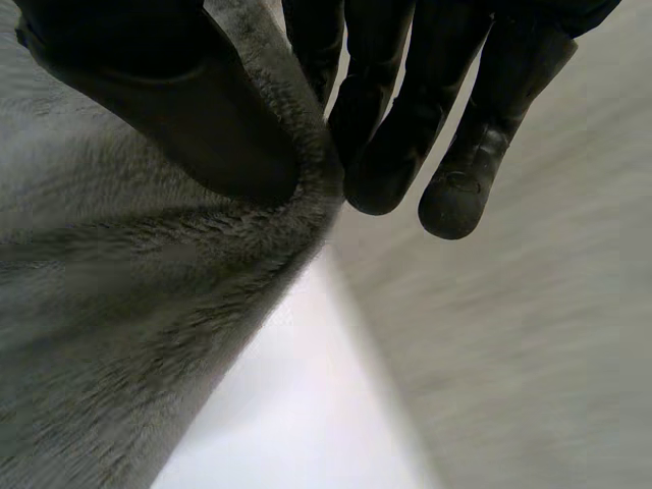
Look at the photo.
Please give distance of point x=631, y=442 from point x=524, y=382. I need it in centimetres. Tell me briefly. Straight line: 11.9 centimetres.
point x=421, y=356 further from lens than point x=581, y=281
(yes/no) Yes.
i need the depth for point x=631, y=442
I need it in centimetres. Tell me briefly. 45.4 centimetres from the camera.
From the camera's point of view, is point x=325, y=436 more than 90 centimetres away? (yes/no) No.
